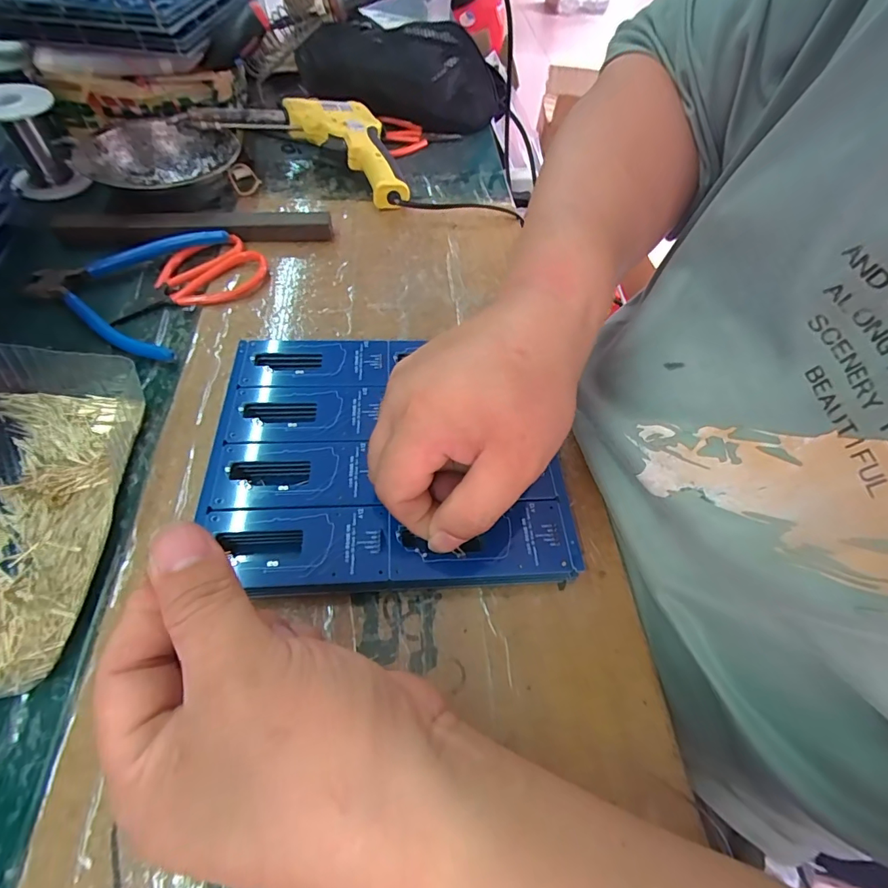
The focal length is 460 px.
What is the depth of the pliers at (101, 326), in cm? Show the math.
Edges: (26, 289), (229, 235)
Physical span across the view ≈ 15.4 cm
Apparent span = √((229 − 26)² + (289 − 235)²) = 210 px
Depth = focal length × physical span ÷ apparent span = 460 × 15.4 ÷ 210 = 33.7 cm
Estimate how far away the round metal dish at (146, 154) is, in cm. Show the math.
Edges: (71, 153), (240, 153)
Physical span across the view ≈ 15.2 cm
Apparent span = 240 − 71 = 169 px
Depth = focal length × physical span ÷ apparent span = 460 × 15.2 ÷ 169 = 41.4 cm
